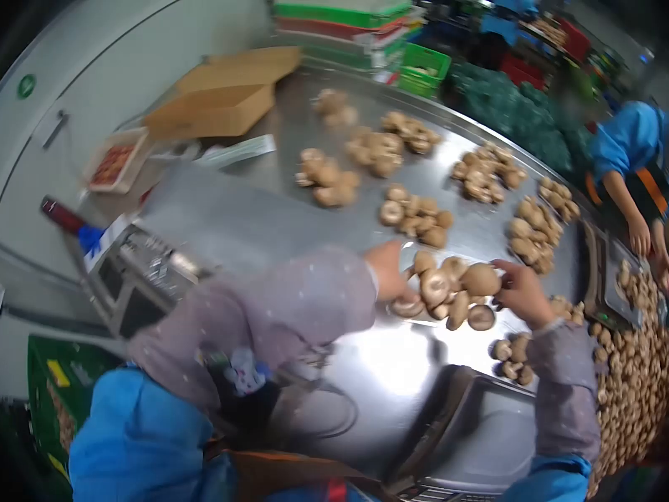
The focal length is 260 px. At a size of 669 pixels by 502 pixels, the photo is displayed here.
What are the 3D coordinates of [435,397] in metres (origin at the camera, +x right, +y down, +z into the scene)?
(0.209, 0.311, 0.449)

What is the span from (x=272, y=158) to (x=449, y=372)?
0.699m

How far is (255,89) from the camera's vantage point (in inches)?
25.58

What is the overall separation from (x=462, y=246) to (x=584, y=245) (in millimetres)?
519

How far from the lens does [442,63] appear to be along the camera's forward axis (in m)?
1.702

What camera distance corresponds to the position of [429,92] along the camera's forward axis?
184.9 centimetres

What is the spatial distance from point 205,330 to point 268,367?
65mm

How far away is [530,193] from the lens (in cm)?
60.8

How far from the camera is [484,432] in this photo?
34.2 cm

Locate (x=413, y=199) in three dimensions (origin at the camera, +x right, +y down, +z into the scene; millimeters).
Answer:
(182, -118, 565)

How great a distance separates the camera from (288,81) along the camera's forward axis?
843 millimetres

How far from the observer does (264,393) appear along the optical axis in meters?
0.374

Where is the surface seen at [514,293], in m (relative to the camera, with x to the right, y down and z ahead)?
(0.245, 0.061, 0.286)

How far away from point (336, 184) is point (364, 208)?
8.8 centimetres

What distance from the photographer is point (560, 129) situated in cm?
128.1

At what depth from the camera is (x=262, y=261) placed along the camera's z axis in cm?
39.9
